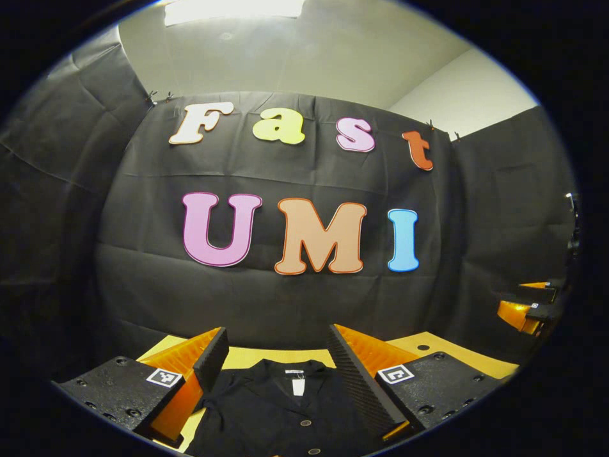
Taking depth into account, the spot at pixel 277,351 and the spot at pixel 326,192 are 0.679 meters apart.
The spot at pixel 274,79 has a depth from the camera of 1.552 meters.
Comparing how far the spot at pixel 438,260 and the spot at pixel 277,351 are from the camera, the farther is the spot at pixel 438,260.
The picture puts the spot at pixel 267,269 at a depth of 0.661 meters.
